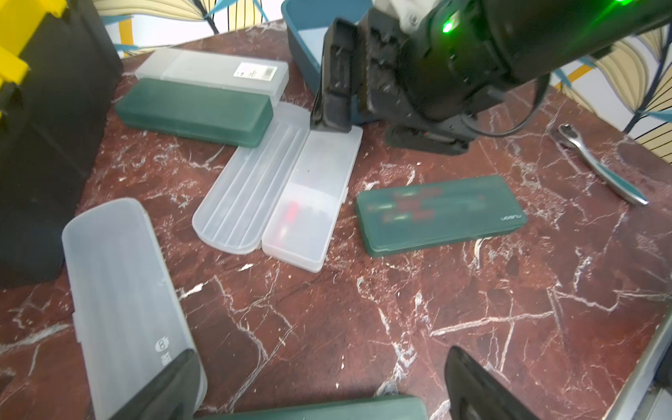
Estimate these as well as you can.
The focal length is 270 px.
Quick one: depth of the spot at (143, 47), in centimetres? Digits only.
=> 45.6
From where the camera sits, does the spot at (229, 48) lie nearer than the spot at (323, 69)?
=> No.
Check whether the spot at (577, 408) lies at a greater depth than the spot at (633, 307).
=> No.
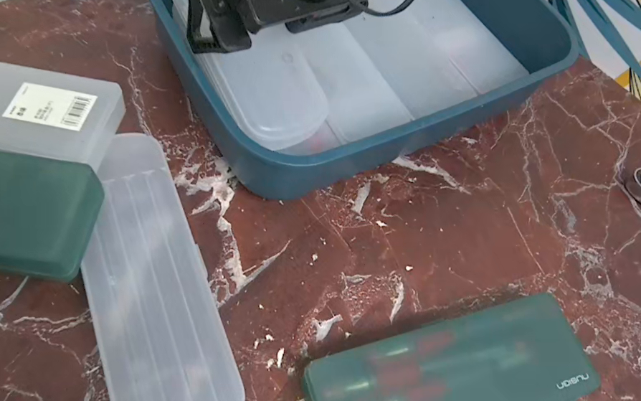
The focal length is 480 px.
Quick one: depth of the spot at (219, 209), in centimetres? Digits only.
=> 37.1
From where the camera sits, does the spot at (323, 67) lie nearer than the spot at (220, 275)?
=> No.
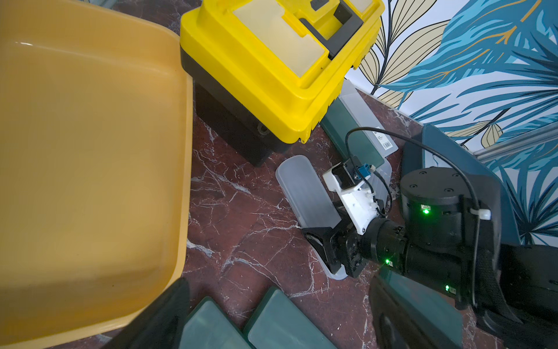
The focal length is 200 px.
Quick one: depth of the spot at (131, 47), in centimetres? Digits only.
=> 29.9
From where the camera sits, does the spot at (151, 281) lie nearer than the spot at (218, 162)?
=> Yes.
